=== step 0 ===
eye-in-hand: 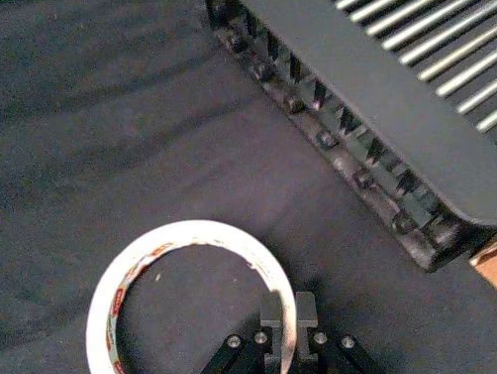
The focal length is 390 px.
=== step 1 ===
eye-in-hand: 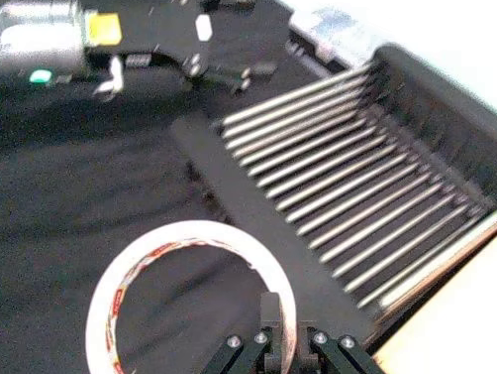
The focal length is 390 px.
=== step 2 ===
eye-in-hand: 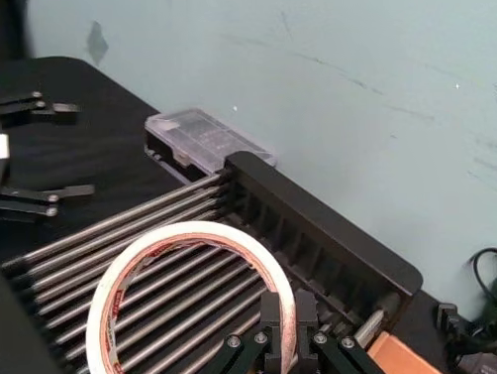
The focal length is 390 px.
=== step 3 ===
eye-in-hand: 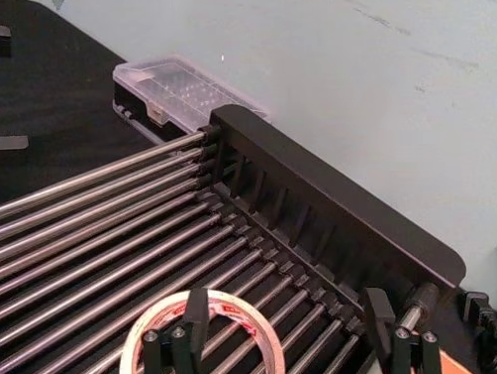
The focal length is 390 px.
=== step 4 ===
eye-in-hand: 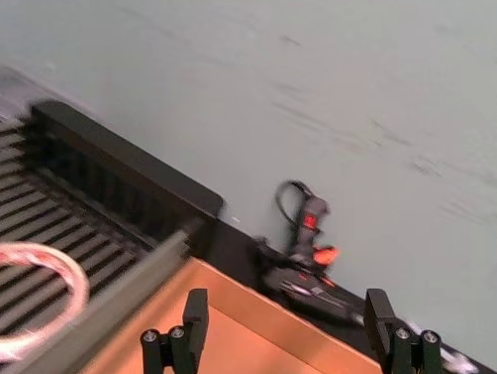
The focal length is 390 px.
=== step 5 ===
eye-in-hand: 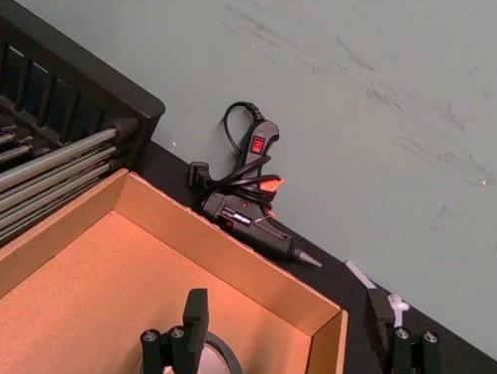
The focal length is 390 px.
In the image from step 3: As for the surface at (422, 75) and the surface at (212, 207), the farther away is the surface at (212, 207).
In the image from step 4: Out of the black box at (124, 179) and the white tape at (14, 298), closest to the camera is the white tape.
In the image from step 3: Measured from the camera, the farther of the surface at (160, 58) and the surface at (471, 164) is the surface at (160, 58).
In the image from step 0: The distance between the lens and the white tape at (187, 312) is 7.9 in.
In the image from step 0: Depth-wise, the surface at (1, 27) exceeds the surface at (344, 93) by 6.7 in.
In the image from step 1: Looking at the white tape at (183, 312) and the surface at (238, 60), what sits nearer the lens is the white tape at (183, 312).
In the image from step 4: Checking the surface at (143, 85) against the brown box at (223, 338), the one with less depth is the brown box at (223, 338).
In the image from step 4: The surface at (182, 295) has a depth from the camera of 13.7 in.
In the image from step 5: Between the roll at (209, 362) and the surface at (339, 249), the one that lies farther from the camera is the surface at (339, 249).
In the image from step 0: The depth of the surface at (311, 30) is 6.3 in.
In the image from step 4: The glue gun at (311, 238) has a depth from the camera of 14.9 in.
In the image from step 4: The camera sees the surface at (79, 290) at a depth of 12.2 in.
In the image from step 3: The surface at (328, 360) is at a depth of 10.3 in.
